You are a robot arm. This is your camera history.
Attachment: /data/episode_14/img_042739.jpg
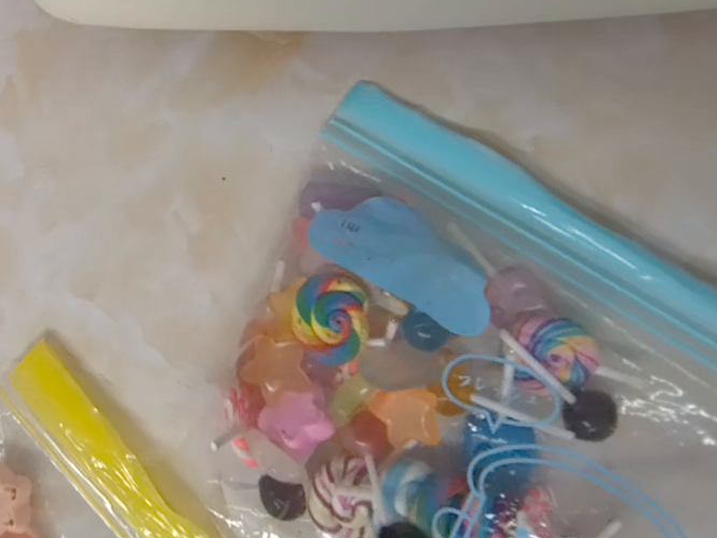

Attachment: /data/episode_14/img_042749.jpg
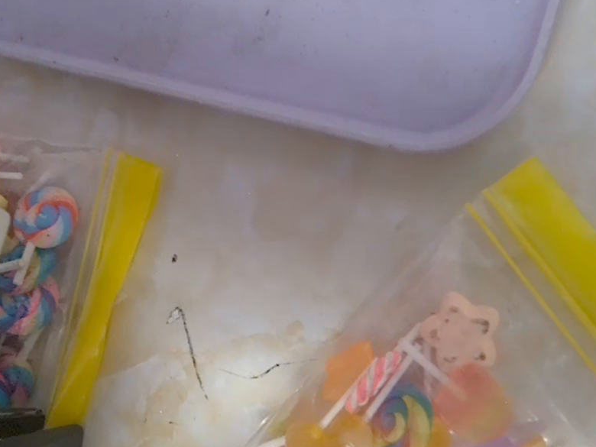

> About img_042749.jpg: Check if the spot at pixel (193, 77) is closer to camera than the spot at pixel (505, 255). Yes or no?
no
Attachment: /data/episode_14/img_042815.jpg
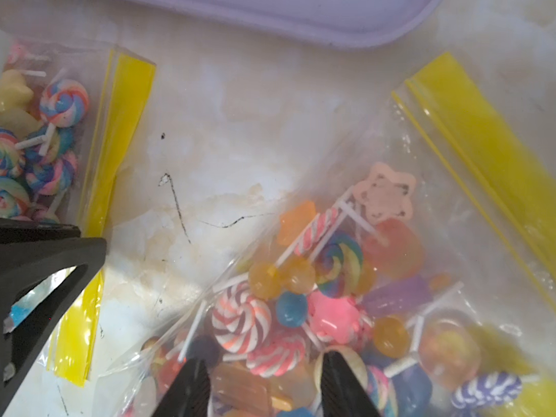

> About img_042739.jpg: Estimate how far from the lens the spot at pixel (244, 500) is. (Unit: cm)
26.7 cm
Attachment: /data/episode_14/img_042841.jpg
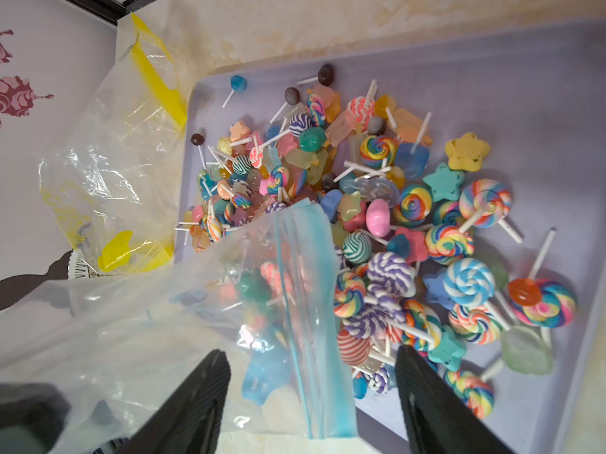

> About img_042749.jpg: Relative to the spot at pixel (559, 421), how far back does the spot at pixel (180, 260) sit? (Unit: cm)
4.4 cm
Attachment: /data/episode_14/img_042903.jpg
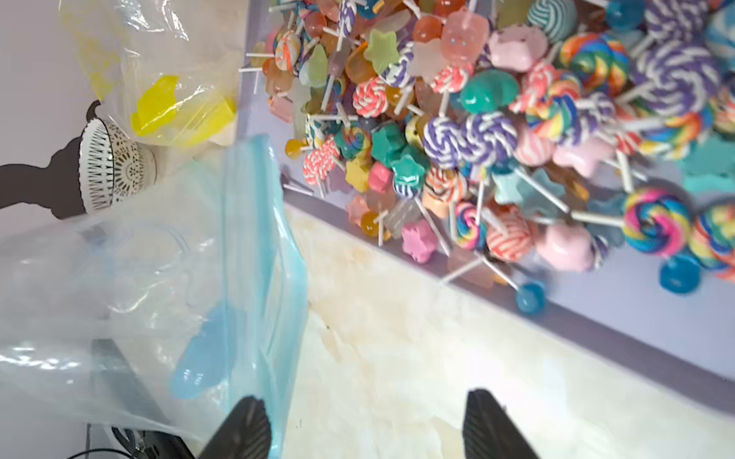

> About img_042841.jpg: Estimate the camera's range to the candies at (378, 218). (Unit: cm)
16.2 cm
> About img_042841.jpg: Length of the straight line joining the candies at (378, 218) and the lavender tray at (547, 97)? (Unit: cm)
11.3 cm
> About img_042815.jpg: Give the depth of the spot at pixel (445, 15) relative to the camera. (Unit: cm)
13.7 cm
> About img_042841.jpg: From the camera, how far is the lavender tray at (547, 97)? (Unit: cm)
13.8 cm
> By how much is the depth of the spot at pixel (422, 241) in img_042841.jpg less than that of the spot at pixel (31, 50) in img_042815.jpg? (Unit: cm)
2.9 cm
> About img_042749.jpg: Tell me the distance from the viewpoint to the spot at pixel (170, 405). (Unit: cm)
19.8 cm
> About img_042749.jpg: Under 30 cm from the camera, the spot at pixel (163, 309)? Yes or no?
yes
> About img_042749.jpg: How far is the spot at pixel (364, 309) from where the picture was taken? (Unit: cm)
18.2 cm
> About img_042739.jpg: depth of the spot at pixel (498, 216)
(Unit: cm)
27.2 cm
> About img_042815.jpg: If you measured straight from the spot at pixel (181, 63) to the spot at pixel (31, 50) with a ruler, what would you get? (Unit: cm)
9.6 cm
